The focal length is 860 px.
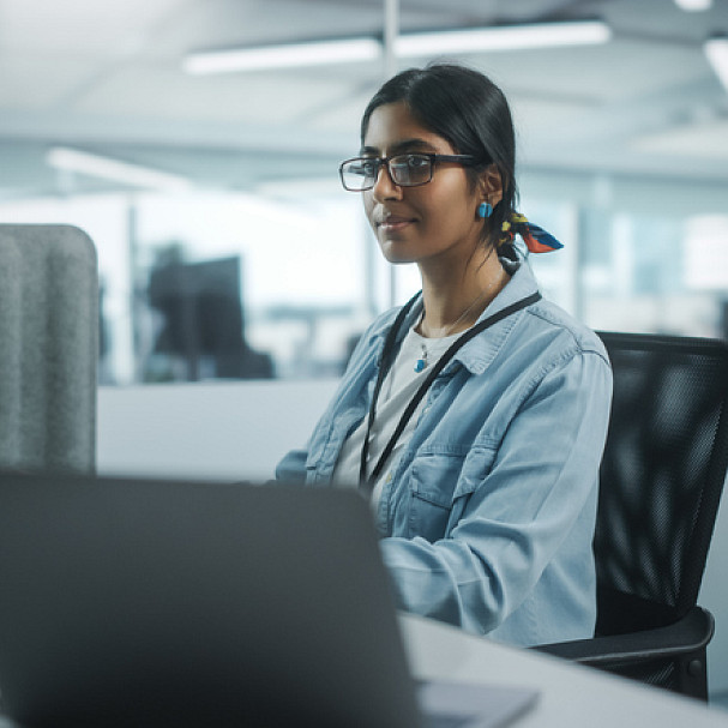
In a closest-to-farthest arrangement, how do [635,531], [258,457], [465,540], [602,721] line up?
[602,721]
[465,540]
[635,531]
[258,457]

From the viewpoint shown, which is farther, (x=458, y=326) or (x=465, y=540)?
(x=458, y=326)

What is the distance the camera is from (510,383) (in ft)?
3.74

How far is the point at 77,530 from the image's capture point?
0.42 metres

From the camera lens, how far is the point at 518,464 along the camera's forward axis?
1033 mm

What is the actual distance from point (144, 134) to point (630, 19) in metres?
2.27

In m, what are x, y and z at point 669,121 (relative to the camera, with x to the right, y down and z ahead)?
(1.90, -1.50, 5.33)

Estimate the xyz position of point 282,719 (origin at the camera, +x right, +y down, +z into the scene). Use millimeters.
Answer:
(-39, 171, 414)

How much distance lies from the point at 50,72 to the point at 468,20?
69.6 inches

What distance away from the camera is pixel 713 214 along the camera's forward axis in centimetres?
506

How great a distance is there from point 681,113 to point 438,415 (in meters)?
4.70

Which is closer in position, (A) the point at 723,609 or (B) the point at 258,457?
(A) the point at 723,609

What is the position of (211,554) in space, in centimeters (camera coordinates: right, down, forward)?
(-7, 9, 39)

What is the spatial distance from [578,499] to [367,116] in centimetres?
72

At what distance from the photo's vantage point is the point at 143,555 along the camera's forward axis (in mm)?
411

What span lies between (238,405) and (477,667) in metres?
1.98

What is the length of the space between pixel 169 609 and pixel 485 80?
110 cm

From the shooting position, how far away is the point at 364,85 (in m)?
4.14

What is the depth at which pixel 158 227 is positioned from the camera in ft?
9.58

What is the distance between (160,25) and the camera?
3143 millimetres

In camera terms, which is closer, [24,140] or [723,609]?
[723,609]

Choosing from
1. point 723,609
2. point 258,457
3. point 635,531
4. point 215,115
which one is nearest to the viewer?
point 635,531

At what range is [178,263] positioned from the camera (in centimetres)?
296
